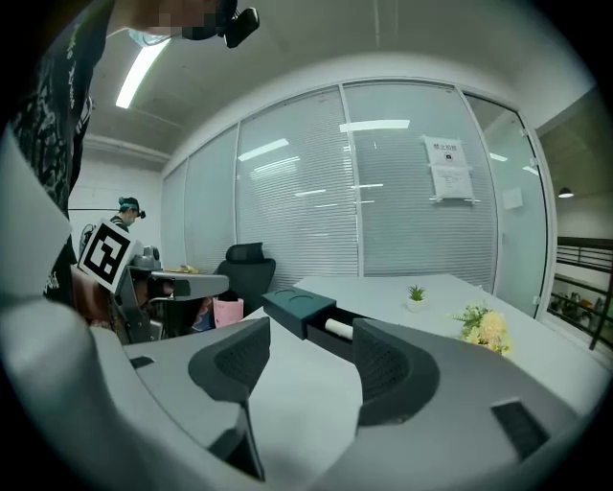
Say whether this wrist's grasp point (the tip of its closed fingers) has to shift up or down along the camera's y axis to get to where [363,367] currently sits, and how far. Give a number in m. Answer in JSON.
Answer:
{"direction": "down", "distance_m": 0.037}

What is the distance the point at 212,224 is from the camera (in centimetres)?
145.2

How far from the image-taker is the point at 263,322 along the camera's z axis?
0.335ft

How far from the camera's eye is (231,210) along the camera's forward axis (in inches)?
52.57

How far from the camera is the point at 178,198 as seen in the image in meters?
1.746

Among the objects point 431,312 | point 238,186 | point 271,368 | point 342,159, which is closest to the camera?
point 271,368

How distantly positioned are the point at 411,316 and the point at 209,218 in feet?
6.327

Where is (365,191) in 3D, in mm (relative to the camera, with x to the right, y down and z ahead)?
(391, -393, 934)

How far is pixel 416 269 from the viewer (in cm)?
85.9

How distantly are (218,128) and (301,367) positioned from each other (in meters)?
2.449

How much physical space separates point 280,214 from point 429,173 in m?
1.170

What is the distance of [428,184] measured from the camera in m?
0.785

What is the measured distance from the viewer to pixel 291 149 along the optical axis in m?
1.085

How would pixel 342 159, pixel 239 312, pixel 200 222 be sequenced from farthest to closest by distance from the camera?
pixel 200 222, pixel 342 159, pixel 239 312

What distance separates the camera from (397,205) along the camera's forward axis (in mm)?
874

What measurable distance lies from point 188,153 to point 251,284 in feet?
7.627

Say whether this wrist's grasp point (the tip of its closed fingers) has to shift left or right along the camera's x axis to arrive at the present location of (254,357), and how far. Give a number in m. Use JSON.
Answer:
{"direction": "left", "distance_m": 0.031}

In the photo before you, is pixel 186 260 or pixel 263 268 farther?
pixel 186 260

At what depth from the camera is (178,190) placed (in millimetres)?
1745

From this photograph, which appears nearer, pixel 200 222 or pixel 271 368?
pixel 271 368

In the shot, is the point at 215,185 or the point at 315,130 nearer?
the point at 315,130

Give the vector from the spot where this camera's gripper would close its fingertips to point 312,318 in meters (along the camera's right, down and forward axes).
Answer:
(0.017, 0.145, 0.273)

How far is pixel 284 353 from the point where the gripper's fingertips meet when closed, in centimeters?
30.6

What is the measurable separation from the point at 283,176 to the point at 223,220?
79.3 cm

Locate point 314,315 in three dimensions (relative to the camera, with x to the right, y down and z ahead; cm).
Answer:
(1.5, 18.9, 38.5)

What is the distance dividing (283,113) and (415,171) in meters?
1.280

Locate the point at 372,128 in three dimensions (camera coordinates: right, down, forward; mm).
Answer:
(479, -913, 868)
